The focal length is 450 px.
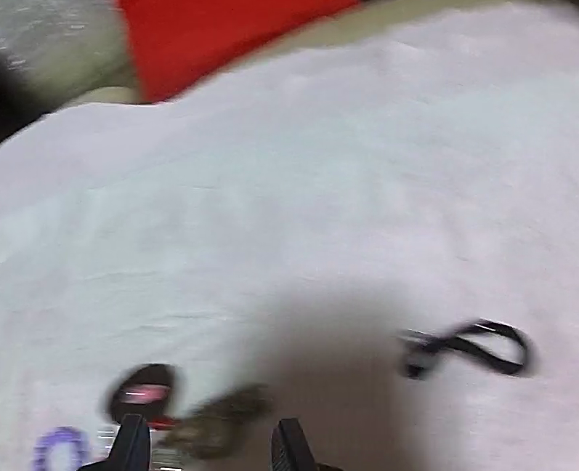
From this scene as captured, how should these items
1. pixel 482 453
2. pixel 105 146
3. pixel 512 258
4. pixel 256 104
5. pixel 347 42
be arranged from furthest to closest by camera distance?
pixel 105 146 > pixel 347 42 > pixel 256 104 > pixel 512 258 > pixel 482 453

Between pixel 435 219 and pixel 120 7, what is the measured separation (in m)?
0.769

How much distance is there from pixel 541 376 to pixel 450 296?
0.062 metres

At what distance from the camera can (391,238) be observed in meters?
0.252

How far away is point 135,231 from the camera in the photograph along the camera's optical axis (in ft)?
1.259

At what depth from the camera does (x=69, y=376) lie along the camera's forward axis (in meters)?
0.290

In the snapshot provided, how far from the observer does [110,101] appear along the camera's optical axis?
654 millimetres

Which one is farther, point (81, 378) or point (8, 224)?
point (8, 224)

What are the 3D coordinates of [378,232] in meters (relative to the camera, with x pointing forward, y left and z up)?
(0.258, -0.052, 0.002)

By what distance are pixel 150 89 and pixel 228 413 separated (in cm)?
64.9

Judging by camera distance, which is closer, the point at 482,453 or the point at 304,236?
the point at 482,453

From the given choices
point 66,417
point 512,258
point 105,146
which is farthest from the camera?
point 105,146

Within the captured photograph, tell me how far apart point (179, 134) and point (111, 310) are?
0.240 meters

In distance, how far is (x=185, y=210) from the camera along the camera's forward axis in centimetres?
36.5

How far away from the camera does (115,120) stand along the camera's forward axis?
59.6cm

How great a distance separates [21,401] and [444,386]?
12.60 inches

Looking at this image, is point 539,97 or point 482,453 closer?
point 482,453

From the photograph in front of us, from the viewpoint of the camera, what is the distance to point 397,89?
350mm

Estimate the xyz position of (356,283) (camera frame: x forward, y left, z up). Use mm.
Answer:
(241, -36, -25)

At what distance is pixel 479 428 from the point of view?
165 millimetres

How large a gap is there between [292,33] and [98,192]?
374 mm

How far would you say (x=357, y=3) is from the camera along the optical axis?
2.147 feet

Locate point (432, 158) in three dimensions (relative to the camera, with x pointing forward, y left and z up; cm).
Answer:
(28.1, -9.4, 5.2)
